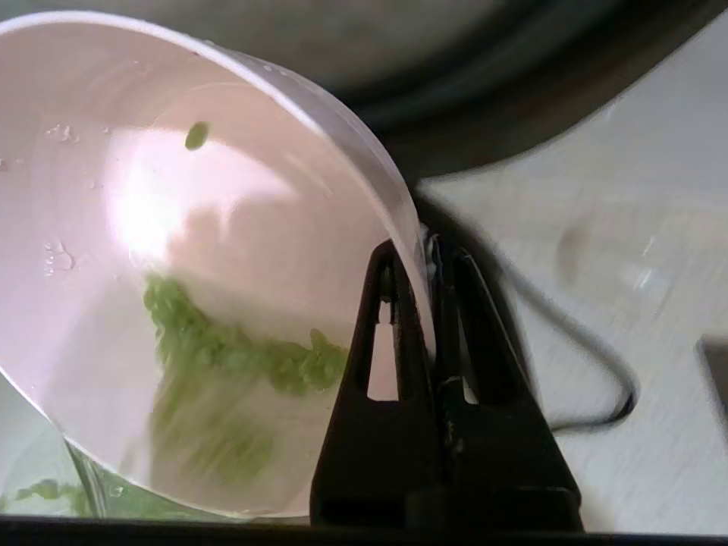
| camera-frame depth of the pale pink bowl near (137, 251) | 0.20 m |
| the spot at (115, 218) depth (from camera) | 0.20 m |
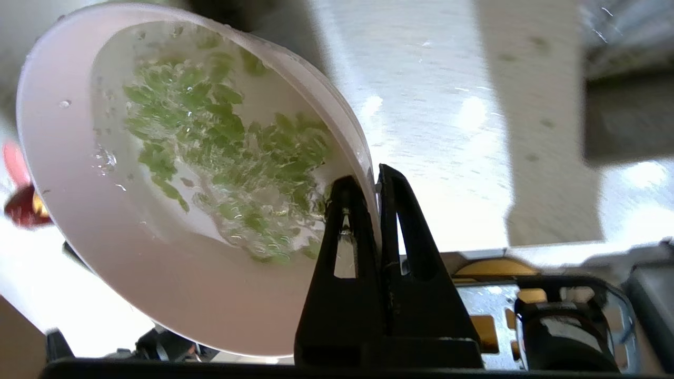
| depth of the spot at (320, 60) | 0.33 m |
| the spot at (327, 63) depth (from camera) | 0.33 m |
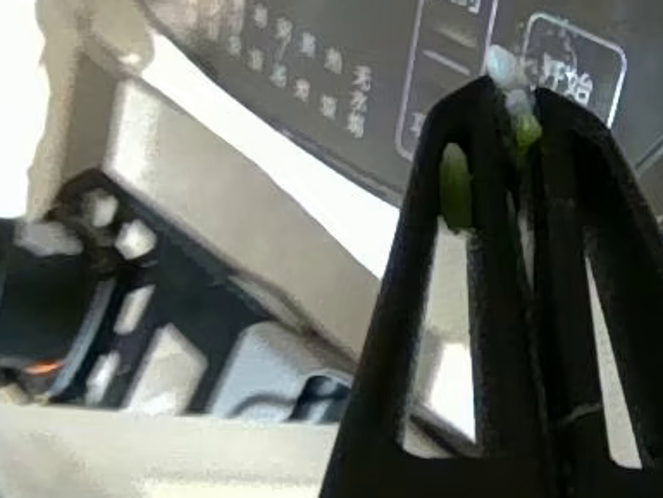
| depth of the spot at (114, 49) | 0.66 m |
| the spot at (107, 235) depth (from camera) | 0.68 m |
